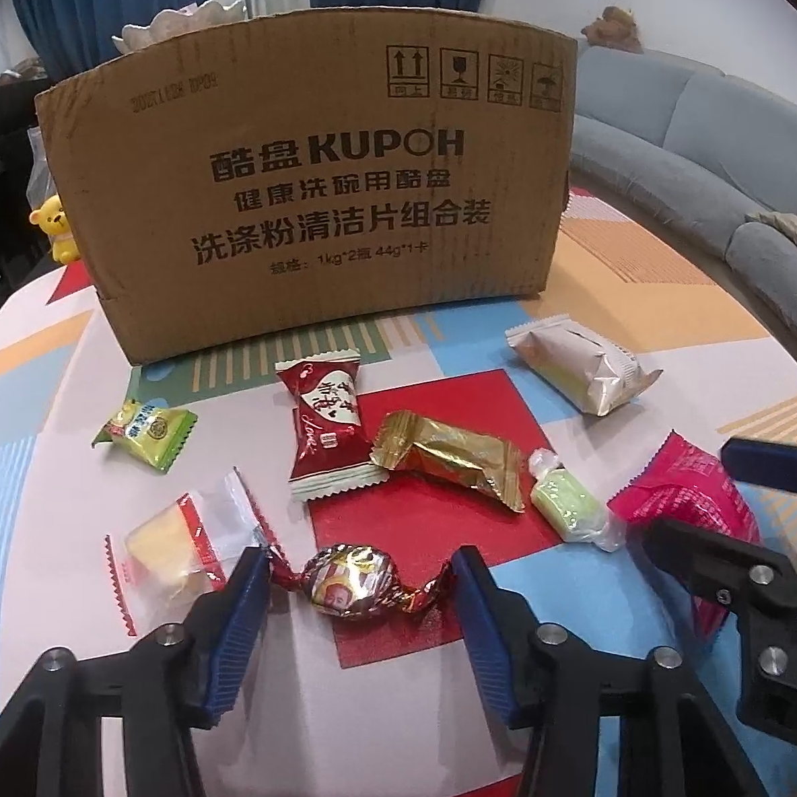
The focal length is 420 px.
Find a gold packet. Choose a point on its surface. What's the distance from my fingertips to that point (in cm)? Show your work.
Where the fingertips would meet: pixel (358, 558), depth ≈ 13.1 cm
Gold packet: pixel (452, 458), depth ≈ 13.4 cm
Ahead = object depth - fingertip depth = 13.4 - 13.1 = 0.3 cm
Right of the fingertips ≈ 3.1 cm
Down from the fingertips ≈ -3.2 cm
Total distance = √(ahead² + right² + down²) = √(0.3² + 3.1² + (-3.2)²) = 4.5 cm
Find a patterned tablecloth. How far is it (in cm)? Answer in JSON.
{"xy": [27, 397], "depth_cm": 19.8}
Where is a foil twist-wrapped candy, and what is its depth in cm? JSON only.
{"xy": [353, 582], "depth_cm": 10.6}
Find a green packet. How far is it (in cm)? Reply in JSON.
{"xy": [148, 431], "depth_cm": 15.5}
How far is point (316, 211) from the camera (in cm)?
15.0
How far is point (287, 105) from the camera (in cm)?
11.1
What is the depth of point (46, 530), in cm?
14.1
